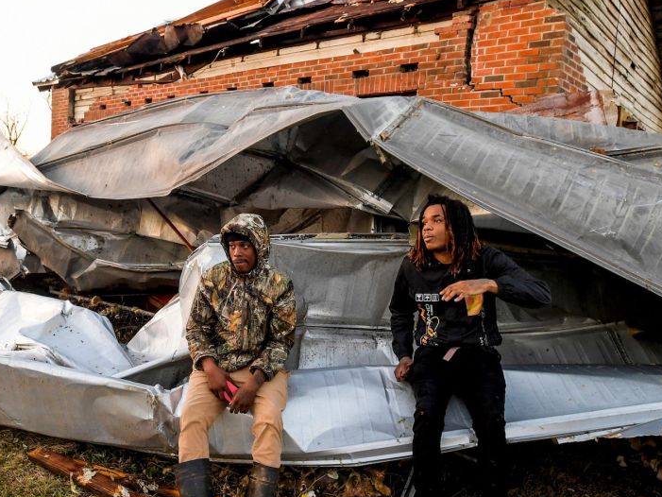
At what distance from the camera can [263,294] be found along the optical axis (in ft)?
8.35

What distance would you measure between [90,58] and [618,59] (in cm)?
759

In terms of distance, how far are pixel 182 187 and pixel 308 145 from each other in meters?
0.91

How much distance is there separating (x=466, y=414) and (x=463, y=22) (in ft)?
13.2

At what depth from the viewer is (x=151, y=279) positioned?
13.1ft

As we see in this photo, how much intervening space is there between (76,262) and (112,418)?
2005 mm

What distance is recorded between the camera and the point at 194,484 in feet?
7.18

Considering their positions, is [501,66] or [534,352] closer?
[534,352]

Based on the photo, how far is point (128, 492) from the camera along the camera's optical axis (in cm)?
239

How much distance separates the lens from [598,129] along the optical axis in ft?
10.4

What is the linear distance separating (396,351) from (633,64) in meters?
6.29

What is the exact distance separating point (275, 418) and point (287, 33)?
5.15m

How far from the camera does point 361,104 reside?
3013 millimetres

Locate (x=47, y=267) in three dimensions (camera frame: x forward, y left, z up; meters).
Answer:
(4.34, 2.19, -0.15)

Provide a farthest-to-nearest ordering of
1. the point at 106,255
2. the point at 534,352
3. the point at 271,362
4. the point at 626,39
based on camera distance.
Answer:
the point at 626,39 → the point at 106,255 → the point at 534,352 → the point at 271,362

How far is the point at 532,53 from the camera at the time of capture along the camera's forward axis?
16.0ft

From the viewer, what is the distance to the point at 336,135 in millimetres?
3377

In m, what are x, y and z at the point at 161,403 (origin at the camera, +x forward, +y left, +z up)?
(2.46, 0.74, -0.67)

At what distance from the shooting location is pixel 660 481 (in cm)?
252

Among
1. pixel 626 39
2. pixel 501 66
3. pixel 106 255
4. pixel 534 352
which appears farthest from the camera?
pixel 626 39

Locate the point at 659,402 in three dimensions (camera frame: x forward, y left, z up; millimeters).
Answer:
(2441, -1375, -644)

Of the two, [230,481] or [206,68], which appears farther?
[206,68]

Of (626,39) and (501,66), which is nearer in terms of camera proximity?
(501,66)
